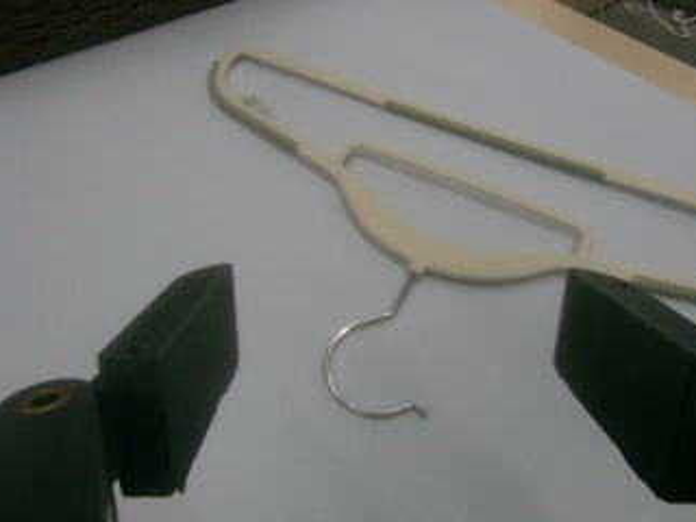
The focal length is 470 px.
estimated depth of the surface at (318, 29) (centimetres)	39.3
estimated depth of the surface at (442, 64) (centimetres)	36.6
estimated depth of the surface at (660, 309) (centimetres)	7.8
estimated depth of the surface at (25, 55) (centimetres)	34.3
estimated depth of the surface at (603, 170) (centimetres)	28.9
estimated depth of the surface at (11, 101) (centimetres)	32.6
